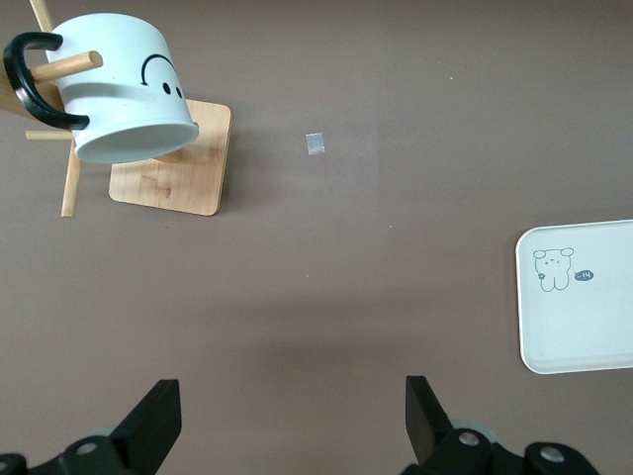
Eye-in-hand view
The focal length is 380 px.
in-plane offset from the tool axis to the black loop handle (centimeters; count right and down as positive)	(-17.3, -15.7)
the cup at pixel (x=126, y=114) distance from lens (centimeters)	26.4
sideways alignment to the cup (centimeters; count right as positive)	-12.4
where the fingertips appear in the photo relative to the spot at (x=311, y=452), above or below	above
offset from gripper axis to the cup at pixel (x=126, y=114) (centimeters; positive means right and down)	(-12.4, -14.1)
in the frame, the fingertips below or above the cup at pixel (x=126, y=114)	below
